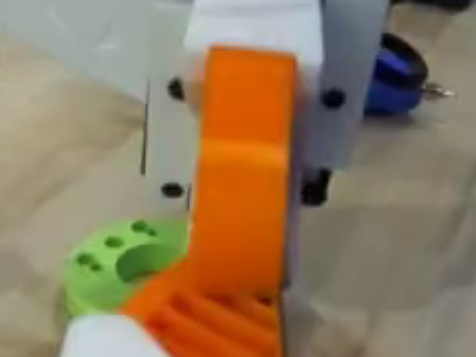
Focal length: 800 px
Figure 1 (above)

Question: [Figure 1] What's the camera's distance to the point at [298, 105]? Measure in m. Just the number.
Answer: 0.186

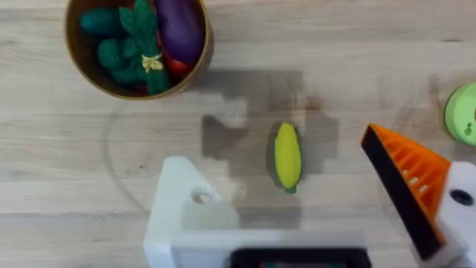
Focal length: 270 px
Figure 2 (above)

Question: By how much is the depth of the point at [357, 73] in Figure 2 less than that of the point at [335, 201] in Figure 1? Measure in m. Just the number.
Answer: 0.125

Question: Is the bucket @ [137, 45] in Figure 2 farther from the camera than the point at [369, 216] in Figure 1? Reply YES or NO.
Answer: NO.

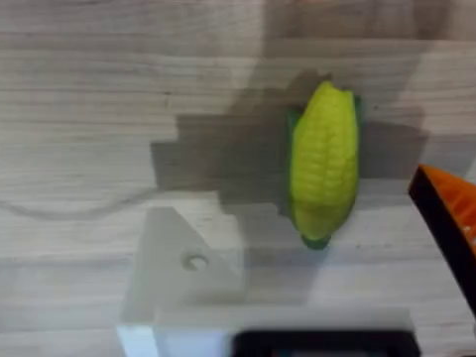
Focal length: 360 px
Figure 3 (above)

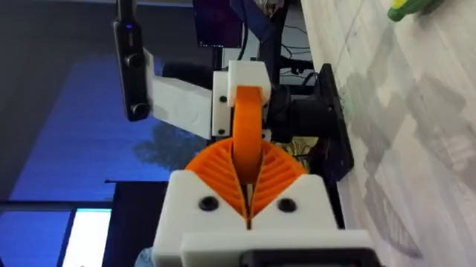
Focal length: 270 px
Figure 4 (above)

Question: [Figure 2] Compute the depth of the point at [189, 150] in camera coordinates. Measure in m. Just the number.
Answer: 0.367

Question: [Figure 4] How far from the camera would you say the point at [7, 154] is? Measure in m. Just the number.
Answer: 2.552

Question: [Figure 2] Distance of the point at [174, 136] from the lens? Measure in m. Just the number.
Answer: 0.366

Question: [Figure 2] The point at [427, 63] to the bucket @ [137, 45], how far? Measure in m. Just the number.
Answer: 0.381

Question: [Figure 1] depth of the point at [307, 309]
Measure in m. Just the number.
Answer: 0.414

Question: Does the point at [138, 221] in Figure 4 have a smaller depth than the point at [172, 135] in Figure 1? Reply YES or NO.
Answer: NO.

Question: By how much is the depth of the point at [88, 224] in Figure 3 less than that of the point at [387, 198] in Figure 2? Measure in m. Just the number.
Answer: 0.179

